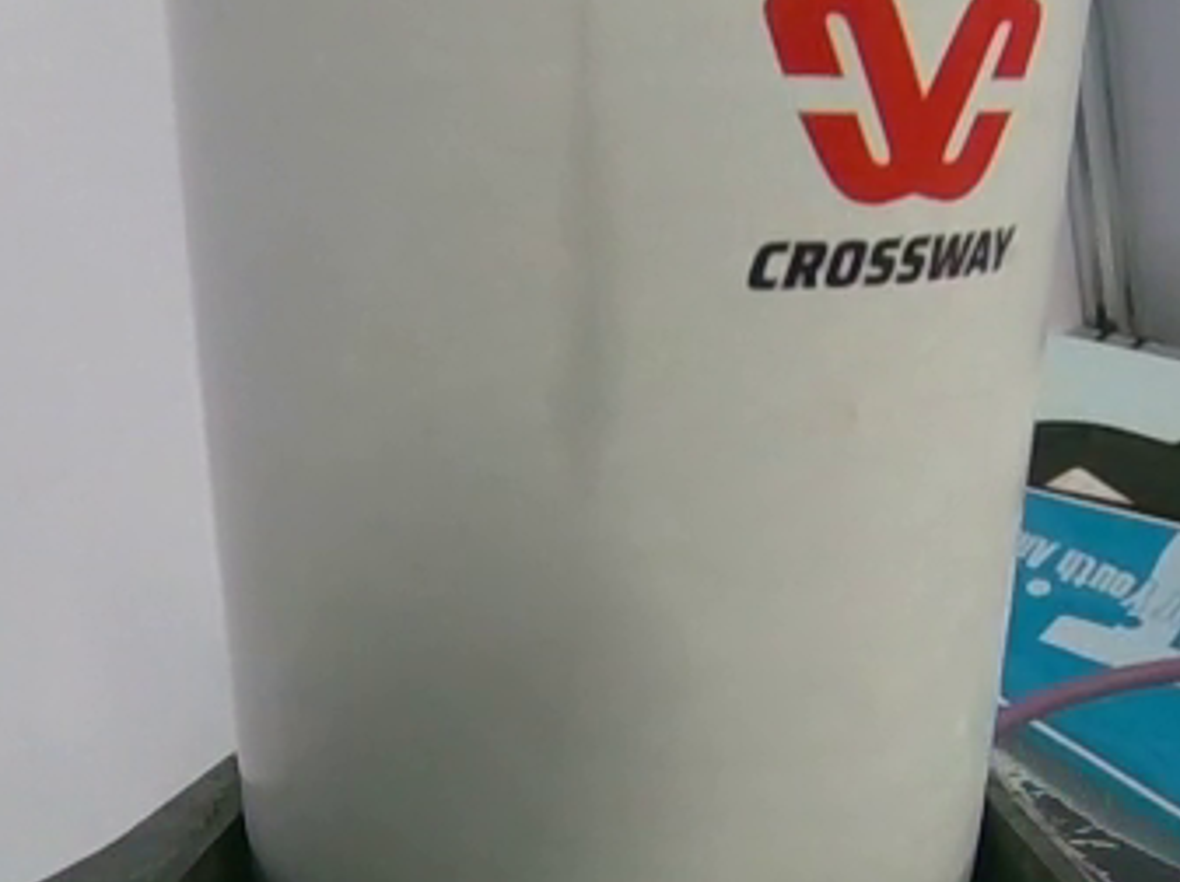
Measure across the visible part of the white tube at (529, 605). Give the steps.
Physical span ≈ 6.1 cm
Endpoints: (229, 605), (1006, 605)
Span in the image = 1006 − 229 = 777 px
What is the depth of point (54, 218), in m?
0.56
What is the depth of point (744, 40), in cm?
7.8
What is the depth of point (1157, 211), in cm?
91.9
